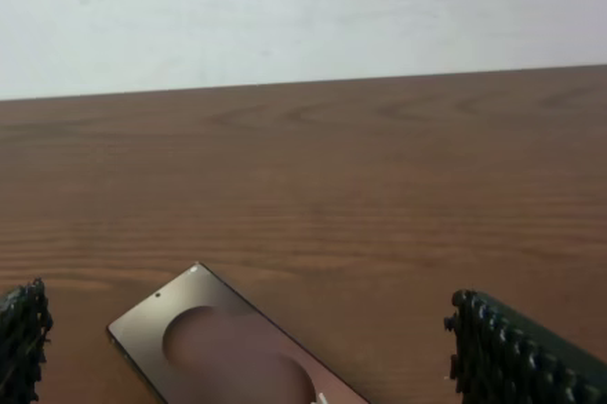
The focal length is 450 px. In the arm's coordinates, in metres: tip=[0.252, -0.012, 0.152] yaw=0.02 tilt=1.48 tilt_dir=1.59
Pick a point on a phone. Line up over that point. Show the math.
Phone: at (209, 350)
Where the gripper would land: below the image
Error right in the image: about -0.036 m
Error up in the image: about 0.099 m
Image right, in the arm's axes = (cos(yaw), sin(yaw)) = (cos(0.02), sin(0.02)) = (1.000, 0.020)
Image up, in the arm's axes = (-sin(yaw), cos(yaw)) = (-0.020, 1.000)
Move = error right * image right + error up * image up = -0.036 * (1.000, 0.020) + 0.099 * (-0.020, 1.000) = (-0.038, 0.098) m
Target = tip + move = (0.252, -0.012) + (-0.038, 0.098) = (0.214, 0.086) m
Length of the move = sqrt((-0.038)^2 + 0.098^2) = 0.105 m
Already lined up (within 0.02 m)? 0.105 >= 0.02, so no
